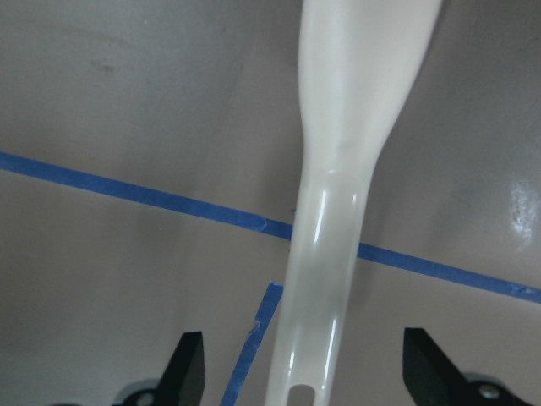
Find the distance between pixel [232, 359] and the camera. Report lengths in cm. 26 cm or so.
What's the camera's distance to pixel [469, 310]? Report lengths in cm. Close to 24 cm.
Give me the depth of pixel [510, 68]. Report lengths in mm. Roughly 163 mm from the viewpoint.
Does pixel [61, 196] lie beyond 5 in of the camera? yep
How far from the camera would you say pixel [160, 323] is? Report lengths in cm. That's 25 cm.
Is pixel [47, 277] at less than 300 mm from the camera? yep
